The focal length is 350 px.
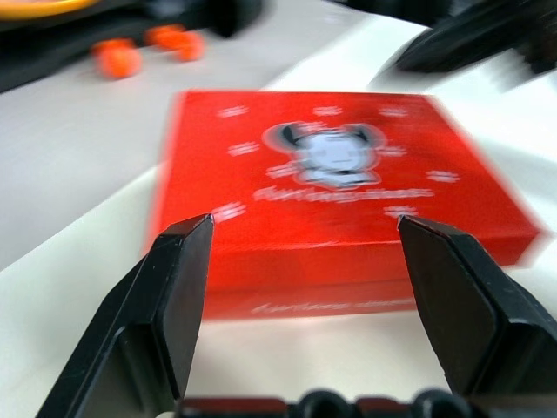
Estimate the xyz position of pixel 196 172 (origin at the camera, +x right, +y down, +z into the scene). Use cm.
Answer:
(-4.5, -2.0, 18.4)

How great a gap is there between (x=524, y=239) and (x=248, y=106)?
181mm

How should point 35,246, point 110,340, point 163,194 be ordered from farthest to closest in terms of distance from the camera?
1. point 35,246
2. point 163,194
3. point 110,340

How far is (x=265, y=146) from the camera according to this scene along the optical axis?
0.669 ft

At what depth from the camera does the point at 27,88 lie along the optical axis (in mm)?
385

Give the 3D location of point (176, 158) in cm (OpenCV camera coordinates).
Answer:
(-5.8, -3.0, 19.4)

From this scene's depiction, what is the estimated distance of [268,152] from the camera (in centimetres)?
19.9

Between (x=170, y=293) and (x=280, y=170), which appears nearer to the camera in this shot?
(x=170, y=293)

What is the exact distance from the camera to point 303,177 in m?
0.186

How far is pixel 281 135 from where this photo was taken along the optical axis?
21.3 cm

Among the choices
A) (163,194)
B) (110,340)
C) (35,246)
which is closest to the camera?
(110,340)

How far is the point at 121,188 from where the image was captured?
0.281 meters

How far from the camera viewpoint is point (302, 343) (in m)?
0.196

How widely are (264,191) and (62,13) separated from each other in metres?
0.317

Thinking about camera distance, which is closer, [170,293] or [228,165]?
[170,293]

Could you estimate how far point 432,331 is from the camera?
83mm

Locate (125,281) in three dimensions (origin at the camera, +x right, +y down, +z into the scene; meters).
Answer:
(-0.031, 0.014, 0.068)

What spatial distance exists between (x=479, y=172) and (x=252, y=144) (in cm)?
13.5

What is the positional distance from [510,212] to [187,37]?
1.372ft

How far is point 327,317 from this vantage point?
0.208 metres

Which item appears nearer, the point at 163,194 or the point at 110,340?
the point at 110,340

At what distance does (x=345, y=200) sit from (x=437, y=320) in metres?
0.099

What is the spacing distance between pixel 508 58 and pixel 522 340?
0.172m
